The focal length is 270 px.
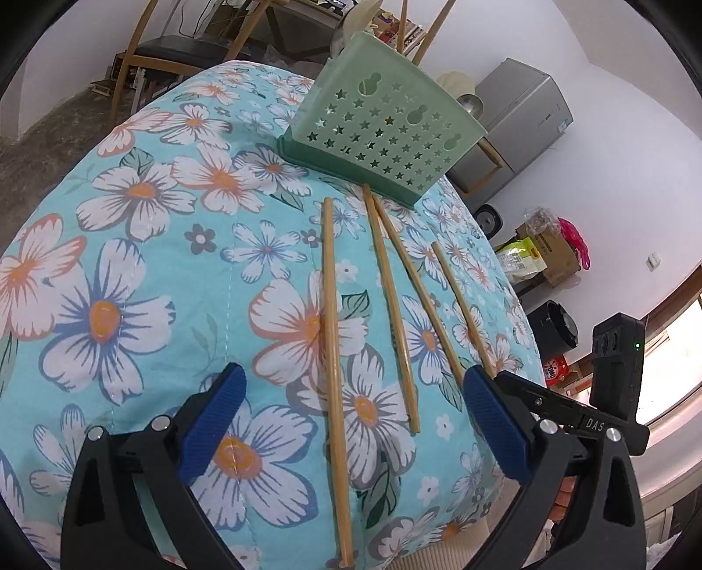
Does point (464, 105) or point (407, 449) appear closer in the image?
point (407, 449)

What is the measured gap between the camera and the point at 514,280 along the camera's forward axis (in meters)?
1.531

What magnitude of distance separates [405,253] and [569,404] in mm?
181

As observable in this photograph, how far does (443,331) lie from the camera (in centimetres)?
20.1

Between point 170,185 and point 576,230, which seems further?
point 576,230

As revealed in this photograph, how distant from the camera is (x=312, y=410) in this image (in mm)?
114

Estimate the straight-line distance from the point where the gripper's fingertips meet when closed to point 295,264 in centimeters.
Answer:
6.7

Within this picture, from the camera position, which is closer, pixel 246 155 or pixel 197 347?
pixel 197 347

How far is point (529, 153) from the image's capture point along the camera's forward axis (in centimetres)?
176.1

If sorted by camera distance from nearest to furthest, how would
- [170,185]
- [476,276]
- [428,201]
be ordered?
[170,185]
[476,276]
[428,201]

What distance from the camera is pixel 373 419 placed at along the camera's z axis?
0.418ft

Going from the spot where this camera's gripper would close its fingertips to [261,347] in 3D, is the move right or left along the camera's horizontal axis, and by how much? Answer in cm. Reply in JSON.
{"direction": "left", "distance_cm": 4.0}

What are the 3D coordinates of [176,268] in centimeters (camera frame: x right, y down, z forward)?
(-8.1, -1.3, 10.6)

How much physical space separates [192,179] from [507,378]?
248mm

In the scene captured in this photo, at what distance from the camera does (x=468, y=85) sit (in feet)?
0.747

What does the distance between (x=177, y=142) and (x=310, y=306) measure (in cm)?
14.9

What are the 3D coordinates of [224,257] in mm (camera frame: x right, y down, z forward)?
(-65, -20, 128)

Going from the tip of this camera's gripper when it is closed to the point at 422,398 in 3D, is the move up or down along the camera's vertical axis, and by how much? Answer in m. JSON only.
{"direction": "down", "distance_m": 0.028}

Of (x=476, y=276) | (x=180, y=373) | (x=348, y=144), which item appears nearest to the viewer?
(x=180, y=373)

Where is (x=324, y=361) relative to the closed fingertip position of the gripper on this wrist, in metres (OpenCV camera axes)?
(-0.013, -0.002, 0.002)

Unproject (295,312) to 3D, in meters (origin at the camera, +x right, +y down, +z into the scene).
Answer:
(-0.029, 0.008, 0.138)

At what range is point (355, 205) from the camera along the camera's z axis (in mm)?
233

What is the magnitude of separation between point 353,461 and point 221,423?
2.49 inches

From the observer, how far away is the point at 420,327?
0.628ft

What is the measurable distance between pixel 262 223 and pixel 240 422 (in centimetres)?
11.5

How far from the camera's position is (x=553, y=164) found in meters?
1.716

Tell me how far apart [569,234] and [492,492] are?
1960mm
